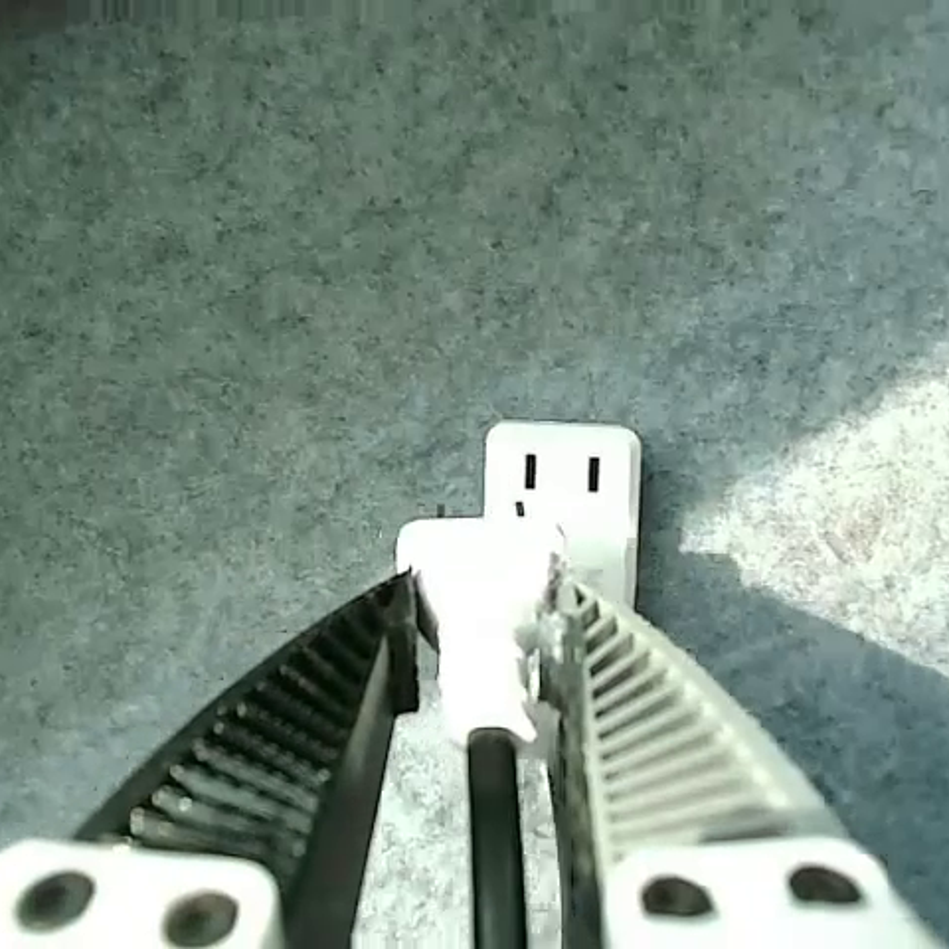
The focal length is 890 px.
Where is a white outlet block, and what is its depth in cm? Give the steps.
Position in the image: (566, 475)
Endpoints: (484, 508), (638, 516)
Apparent size = √((638 - 484)² + (516 - 508)²) = 154 px
Physical size ≈ 2.9 cm
Depth = focal length × physical size / apparent size = 890 × 2.9 / 154 = 16.8 cm
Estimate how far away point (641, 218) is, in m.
0.187
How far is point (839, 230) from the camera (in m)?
0.183
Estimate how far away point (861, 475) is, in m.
0.185
